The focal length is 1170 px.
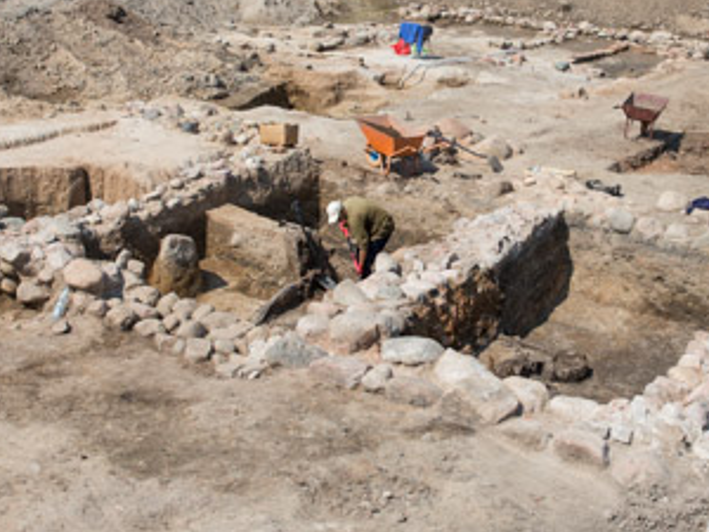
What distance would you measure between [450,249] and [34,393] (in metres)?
4.32

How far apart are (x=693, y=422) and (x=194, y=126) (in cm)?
861

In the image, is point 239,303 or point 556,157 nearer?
point 239,303

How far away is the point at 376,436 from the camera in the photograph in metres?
7.33

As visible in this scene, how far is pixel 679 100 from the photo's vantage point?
1790cm

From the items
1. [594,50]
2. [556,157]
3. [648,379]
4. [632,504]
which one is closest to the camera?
[632,504]

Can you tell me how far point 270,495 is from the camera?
6.61 m

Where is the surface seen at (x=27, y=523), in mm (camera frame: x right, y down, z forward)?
(-1694, 1333, 6319)

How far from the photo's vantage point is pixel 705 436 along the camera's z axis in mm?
7303

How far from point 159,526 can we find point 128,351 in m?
2.57

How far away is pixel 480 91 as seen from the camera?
1864cm

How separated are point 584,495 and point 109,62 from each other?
1279 cm

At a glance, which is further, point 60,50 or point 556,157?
point 60,50

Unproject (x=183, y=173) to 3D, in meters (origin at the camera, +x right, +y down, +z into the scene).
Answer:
(-1.79, -0.98, 12.45)

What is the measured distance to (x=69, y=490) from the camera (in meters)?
6.64

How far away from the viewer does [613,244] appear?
38.9ft

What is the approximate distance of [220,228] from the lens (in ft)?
38.9

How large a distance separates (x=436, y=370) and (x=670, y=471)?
71.8 inches

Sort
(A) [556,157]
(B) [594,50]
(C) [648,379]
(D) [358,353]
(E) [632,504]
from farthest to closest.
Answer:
(B) [594,50] → (A) [556,157] → (C) [648,379] → (D) [358,353] → (E) [632,504]

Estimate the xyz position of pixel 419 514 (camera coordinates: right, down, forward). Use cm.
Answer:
(36, 135, 644)

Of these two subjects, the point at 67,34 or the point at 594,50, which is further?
the point at 594,50

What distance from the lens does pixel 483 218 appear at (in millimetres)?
11701

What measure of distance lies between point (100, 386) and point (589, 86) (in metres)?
12.8
